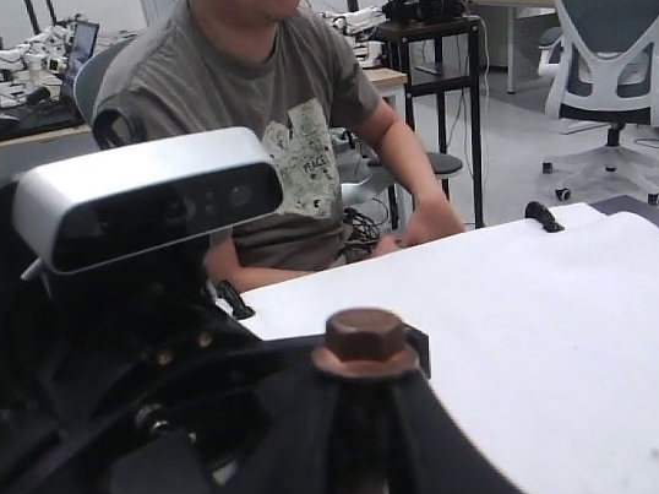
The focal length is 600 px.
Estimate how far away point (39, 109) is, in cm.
179.6
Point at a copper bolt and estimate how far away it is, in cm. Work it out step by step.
Location: (364, 346)
Edges: (323, 343), (407, 343)
Span in the image = 407 - 323 = 84 px
Physical span ≈ 1.6 cm
Depth = focal length * physical span / span in the image = 600 * 1.6 / 84 = 11.4 cm
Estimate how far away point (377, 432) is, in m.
0.108
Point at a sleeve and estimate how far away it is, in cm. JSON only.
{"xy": [355, 97], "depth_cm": 94.8}
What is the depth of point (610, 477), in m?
0.409
